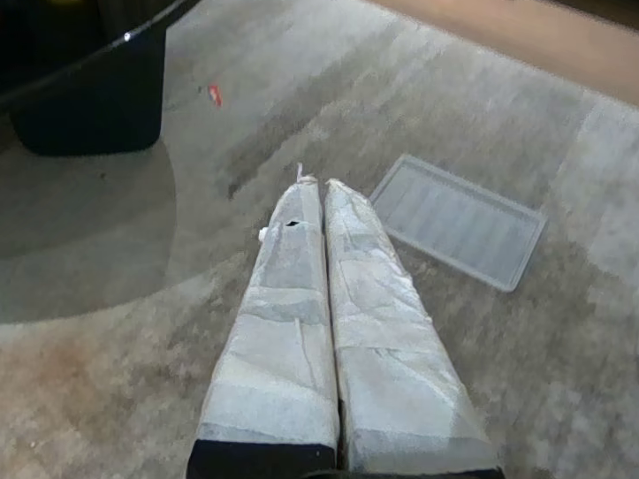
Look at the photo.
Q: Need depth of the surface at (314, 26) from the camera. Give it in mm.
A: 1312 mm
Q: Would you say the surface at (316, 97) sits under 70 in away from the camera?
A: yep
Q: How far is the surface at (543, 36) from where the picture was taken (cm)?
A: 137.5 cm
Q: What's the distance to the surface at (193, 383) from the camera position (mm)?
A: 750 mm
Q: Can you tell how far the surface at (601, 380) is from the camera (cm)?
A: 82.3 cm
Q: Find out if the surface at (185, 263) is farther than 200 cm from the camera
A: nope
